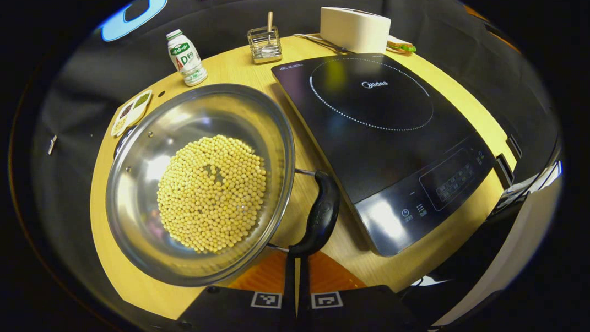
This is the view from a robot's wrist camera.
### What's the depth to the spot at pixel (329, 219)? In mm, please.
Its depth is about 116 mm.

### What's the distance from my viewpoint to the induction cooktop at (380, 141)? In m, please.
Approximately 0.179 m.

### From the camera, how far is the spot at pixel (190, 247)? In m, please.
0.170 m or so.

